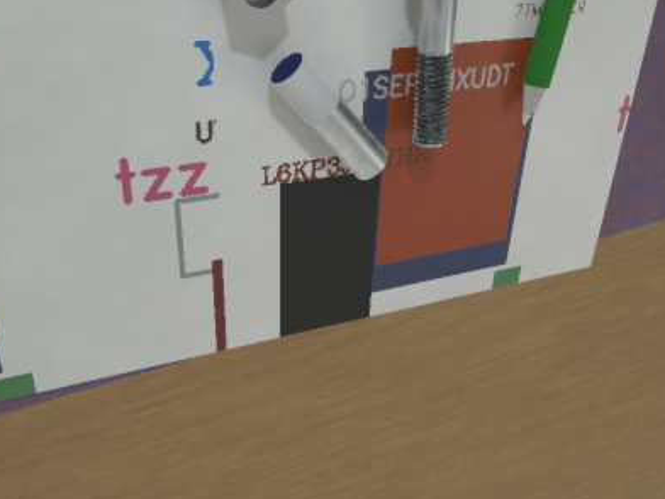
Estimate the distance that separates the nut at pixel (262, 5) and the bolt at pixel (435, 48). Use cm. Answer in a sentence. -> From the nut at pixel (262, 5) to the bolt at pixel (435, 48) it is 7.9 cm.
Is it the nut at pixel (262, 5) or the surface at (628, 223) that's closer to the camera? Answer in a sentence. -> Of the nut at pixel (262, 5) and the surface at (628, 223), the shallower in depth is the nut at pixel (262, 5).
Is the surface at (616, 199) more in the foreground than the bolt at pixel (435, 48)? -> no
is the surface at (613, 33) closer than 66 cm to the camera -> yes
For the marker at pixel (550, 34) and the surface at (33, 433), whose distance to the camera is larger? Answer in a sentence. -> Seen from the camera, of the marker at pixel (550, 34) and the surface at (33, 433) the further one is the surface at (33, 433).
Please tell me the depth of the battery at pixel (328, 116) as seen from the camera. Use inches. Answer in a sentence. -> The depth of the battery at pixel (328, 116) is 11.9 in.
